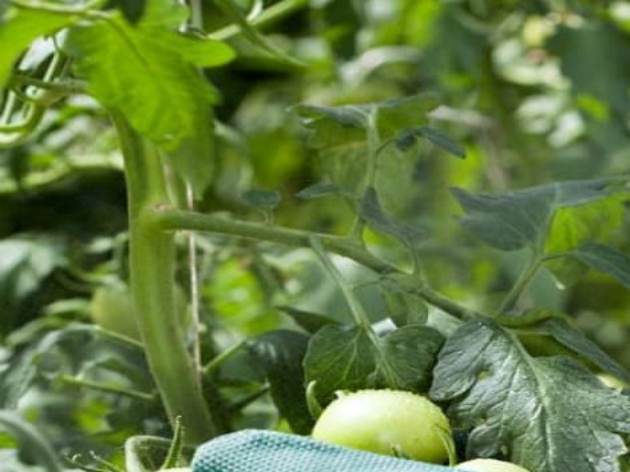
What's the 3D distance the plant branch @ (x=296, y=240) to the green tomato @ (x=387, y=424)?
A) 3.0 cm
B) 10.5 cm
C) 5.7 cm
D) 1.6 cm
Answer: B)
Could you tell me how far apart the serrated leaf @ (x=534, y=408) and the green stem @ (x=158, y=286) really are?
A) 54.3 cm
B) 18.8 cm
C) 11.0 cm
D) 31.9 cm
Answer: B)
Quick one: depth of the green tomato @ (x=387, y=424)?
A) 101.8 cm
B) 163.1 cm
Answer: A)
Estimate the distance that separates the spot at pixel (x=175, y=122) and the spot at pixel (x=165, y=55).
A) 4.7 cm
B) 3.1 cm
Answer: B)
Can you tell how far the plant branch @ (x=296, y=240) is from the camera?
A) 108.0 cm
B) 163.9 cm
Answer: A)
